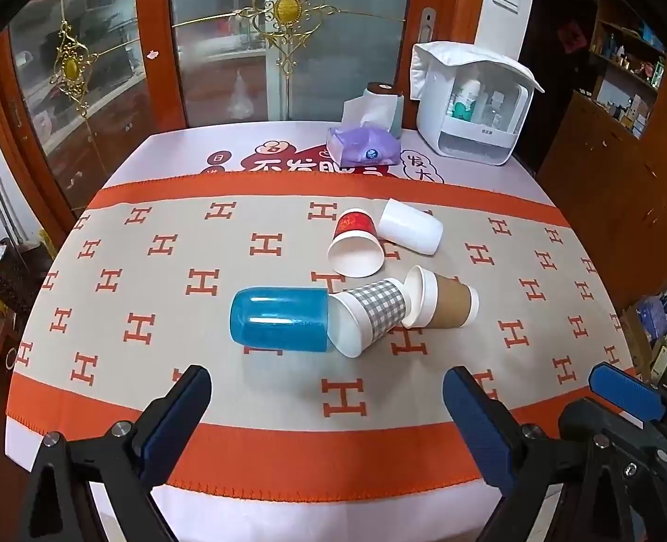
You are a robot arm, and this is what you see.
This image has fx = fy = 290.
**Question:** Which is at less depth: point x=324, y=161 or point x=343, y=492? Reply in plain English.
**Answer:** That's point x=343, y=492.

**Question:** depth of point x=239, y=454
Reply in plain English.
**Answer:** Point x=239, y=454 sits about 240 millimetres away.

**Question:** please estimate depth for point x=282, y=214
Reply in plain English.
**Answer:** It's roughly 463 millimetres from the lens.

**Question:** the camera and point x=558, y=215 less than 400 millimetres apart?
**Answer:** no

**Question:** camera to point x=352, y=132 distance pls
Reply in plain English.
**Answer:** Depth: 540 millimetres.

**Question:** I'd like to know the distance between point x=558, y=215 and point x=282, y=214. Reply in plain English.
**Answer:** 690 millimetres

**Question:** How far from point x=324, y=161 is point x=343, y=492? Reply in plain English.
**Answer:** About 578 millimetres.

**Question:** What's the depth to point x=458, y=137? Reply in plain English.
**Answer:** Estimated at 617 millimetres.

